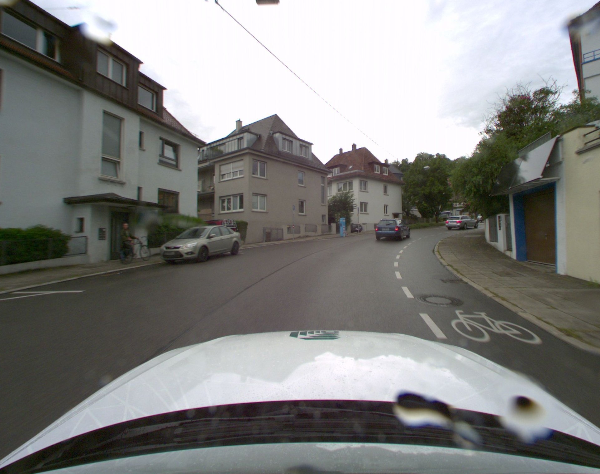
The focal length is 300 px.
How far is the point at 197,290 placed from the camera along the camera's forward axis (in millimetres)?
6827

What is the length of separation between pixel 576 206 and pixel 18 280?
48.7 feet

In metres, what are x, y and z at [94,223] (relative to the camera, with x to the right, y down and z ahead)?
(-8.53, -0.59, 12.86)

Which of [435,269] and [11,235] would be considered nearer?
[435,269]

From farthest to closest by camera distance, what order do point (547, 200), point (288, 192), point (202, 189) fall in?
point (202, 189) > point (288, 192) > point (547, 200)

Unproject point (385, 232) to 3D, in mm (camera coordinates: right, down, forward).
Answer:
(5471, -304, 19066)

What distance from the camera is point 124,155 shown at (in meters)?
14.9

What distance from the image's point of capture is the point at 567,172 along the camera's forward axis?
720 cm

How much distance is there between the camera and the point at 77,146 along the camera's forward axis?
42.1 ft

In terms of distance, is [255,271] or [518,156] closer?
[255,271]

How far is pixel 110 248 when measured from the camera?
13757 millimetres

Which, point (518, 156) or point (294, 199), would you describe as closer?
point (518, 156)

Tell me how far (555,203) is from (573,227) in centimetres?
87

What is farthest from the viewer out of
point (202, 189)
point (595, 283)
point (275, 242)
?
point (202, 189)

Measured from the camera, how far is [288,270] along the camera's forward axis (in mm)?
9057

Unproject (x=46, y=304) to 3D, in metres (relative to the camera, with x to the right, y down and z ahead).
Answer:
(-5.00, 1.29, 6.25)

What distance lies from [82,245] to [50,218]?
152 centimetres

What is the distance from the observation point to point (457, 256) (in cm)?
1145

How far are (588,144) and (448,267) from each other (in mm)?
4519

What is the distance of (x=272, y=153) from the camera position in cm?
2751

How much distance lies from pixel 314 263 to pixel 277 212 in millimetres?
18910

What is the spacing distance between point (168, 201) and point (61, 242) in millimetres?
7079

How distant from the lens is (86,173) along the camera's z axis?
13.1 meters
